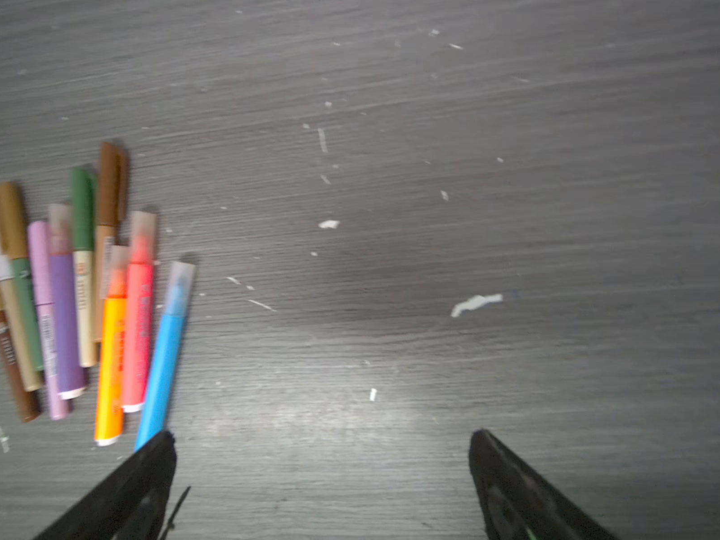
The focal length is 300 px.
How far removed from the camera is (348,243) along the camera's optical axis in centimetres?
20.9

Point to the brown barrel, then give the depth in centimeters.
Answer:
(12,368), 20.0 centimeters

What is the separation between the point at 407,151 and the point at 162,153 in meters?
0.179

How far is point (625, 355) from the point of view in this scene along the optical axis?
20.5cm

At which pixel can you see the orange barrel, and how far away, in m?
[111, 374], 0.196 m

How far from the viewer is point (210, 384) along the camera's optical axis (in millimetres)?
208

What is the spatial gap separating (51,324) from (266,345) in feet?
0.529

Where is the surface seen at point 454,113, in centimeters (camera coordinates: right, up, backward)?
(6.2, 9.8, -21.1)

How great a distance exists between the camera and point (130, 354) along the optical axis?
7.75 inches

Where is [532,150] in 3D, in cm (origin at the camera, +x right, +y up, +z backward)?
(11.1, 7.2, -20.9)

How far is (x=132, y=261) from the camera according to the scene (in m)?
0.200

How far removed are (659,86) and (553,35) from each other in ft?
0.233

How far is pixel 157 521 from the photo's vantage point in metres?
0.065

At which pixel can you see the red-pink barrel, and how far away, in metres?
(138, 336), 0.198 metres

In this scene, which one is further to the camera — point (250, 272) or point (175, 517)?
point (250, 272)

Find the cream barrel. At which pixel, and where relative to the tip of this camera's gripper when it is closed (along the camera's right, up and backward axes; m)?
(86, 309), offset (-0.191, 0.024, -0.107)

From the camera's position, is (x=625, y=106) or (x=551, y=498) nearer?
(x=551, y=498)

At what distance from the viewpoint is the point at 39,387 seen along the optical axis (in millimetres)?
209

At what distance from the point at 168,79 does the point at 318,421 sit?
0.258 metres

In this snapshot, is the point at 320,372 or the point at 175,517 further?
the point at 320,372

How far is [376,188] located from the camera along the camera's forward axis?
0.210 metres
